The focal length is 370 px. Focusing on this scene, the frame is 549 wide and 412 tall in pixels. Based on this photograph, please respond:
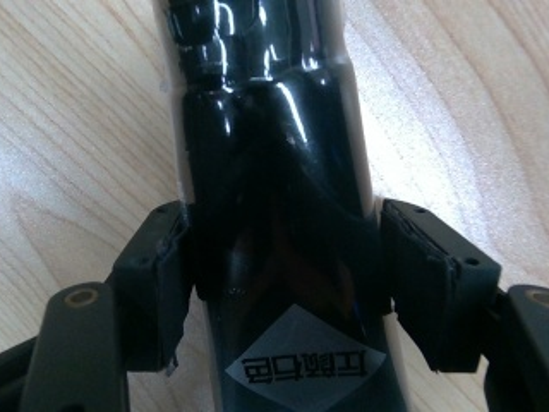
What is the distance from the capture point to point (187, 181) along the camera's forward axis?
74 mm

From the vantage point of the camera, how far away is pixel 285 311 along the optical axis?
7.5 cm

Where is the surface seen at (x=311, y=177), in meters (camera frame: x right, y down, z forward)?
(0.007, -0.005, 0.069)

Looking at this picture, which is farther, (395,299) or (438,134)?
(438,134)

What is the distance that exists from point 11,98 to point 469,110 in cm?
12.7

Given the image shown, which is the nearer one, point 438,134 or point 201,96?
point 201,96

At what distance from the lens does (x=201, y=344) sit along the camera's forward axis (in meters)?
0.112

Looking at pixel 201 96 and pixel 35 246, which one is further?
pixel 35 246

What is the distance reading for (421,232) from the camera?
78 millimetres

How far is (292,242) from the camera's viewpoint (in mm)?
72

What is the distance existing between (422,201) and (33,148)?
11.2 centimetres

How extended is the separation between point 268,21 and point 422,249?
5.1 cm

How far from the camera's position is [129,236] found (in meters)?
0.106

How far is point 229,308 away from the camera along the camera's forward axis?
0.076 metres

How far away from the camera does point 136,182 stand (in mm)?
104

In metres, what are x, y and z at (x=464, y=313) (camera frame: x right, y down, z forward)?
(0.034, 0.019, 0.069)

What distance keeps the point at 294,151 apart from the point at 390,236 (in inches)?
1.30

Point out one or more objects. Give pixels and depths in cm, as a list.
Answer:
- glossy black soft packet [270,129]: 6.7 cm
